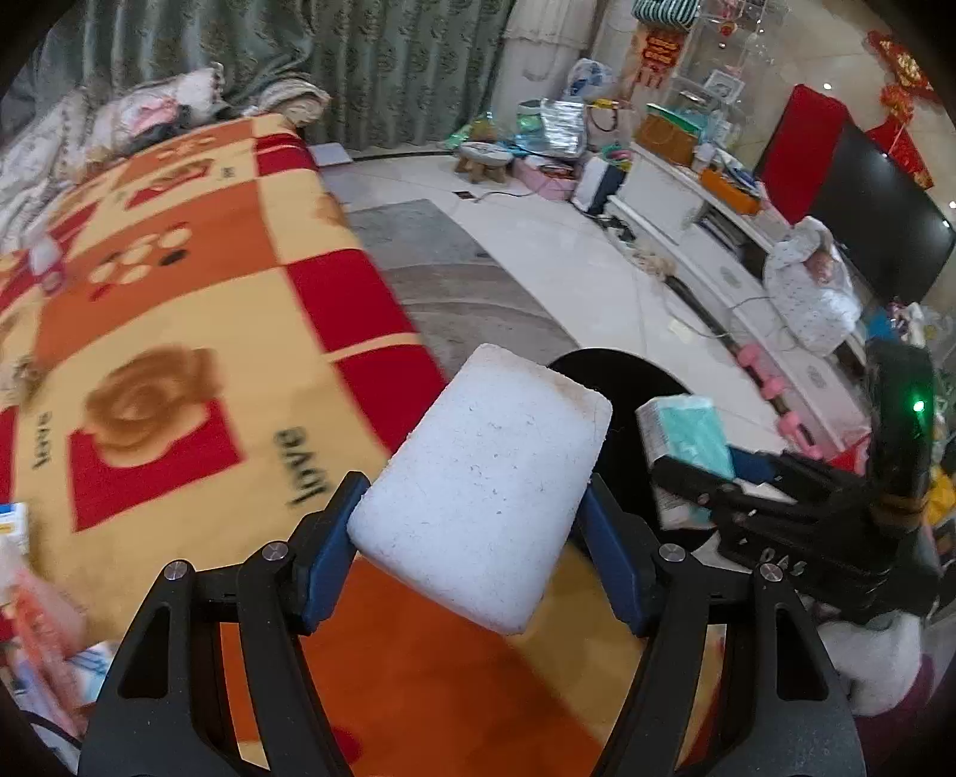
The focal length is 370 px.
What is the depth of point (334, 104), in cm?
137.7
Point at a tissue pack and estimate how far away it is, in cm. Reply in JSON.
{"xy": [686, 443], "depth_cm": 17.0}
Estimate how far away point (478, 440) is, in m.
0.10
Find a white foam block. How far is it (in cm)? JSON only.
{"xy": [483, 490], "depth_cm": 9.7}
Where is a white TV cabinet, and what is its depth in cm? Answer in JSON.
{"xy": [717, 251], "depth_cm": 117.6}
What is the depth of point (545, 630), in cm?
16.5
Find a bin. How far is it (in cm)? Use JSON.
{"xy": [621, 388], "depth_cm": 34.0}
